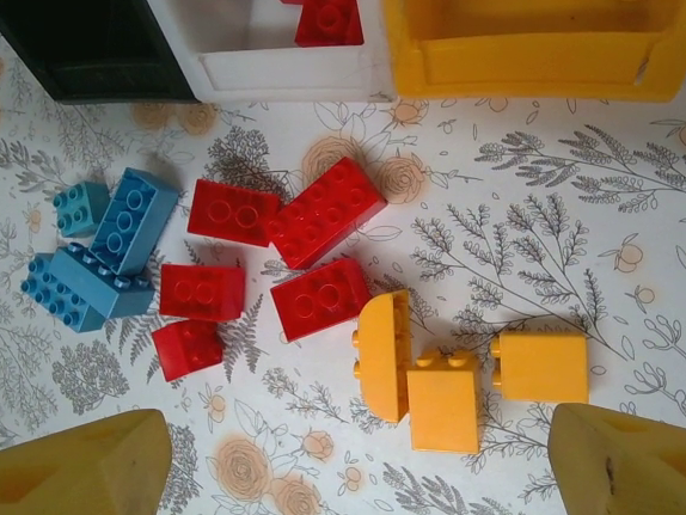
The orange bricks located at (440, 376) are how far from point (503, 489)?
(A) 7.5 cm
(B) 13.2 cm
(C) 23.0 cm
(A)
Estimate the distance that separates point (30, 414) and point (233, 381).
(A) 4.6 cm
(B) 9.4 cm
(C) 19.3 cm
(C)
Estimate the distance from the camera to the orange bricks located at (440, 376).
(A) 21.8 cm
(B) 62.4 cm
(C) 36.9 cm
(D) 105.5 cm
(A)
